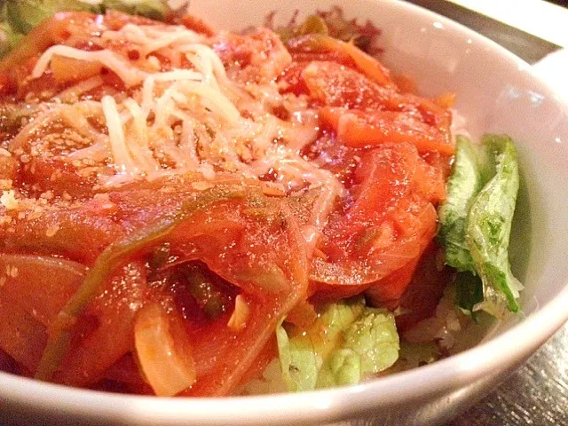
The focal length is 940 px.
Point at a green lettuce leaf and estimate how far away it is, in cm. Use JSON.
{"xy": [496, 229], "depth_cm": 24.0}
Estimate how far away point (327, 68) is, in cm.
29.4
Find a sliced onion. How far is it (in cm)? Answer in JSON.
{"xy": [162, 352], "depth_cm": 19.1}
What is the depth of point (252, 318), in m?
0.206
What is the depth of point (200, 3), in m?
0.329
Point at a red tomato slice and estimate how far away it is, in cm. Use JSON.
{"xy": [376, 224], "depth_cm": 23.5}
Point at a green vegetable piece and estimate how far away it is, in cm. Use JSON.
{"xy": [115, 262], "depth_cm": 19.6}
